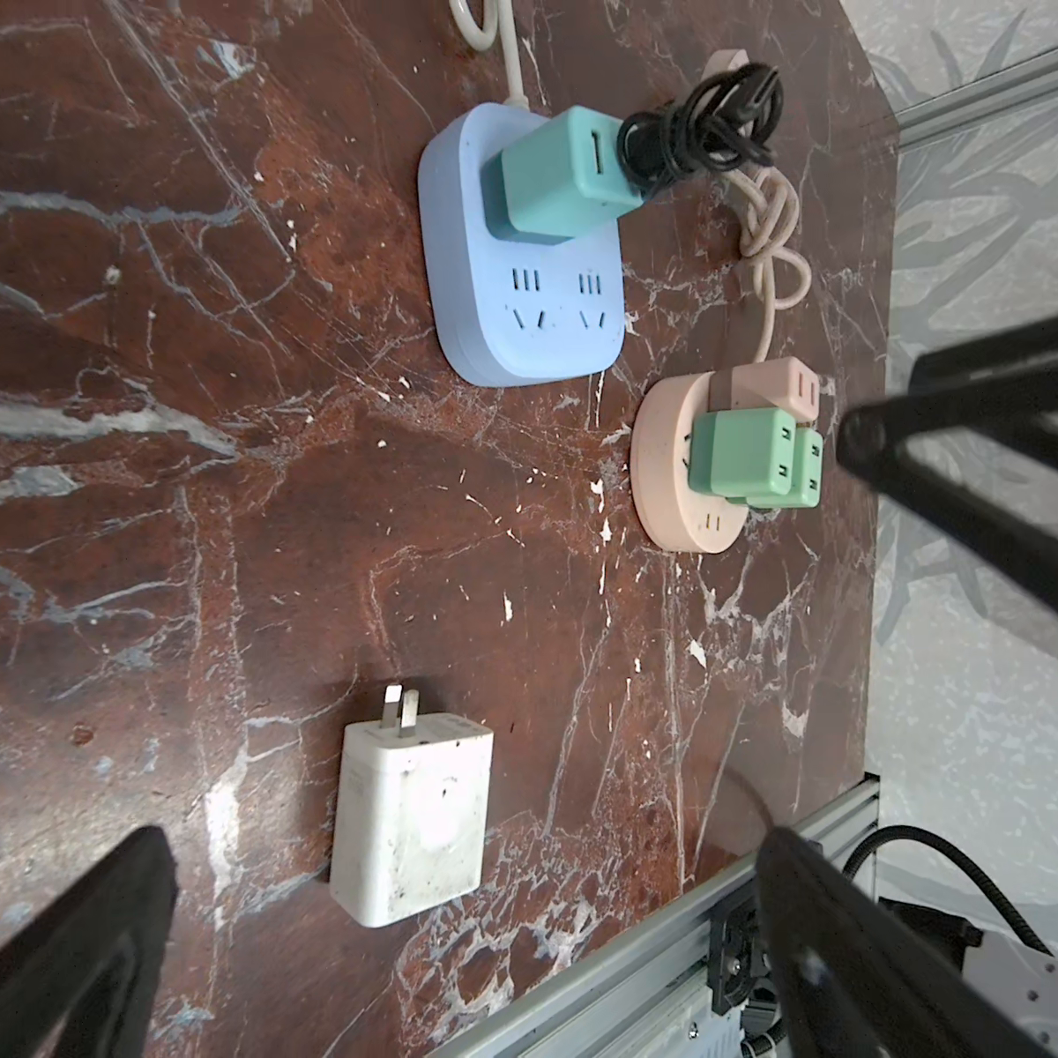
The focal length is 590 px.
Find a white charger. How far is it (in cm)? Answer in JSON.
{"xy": [412, 818], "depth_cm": 20.7}
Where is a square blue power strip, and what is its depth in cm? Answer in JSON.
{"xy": [524, 302], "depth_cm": 23.8}
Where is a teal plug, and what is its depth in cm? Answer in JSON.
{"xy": [555, 175], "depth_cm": 19.5}
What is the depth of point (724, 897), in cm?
43.0
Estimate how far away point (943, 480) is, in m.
0.142
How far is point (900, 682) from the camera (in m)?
0.693
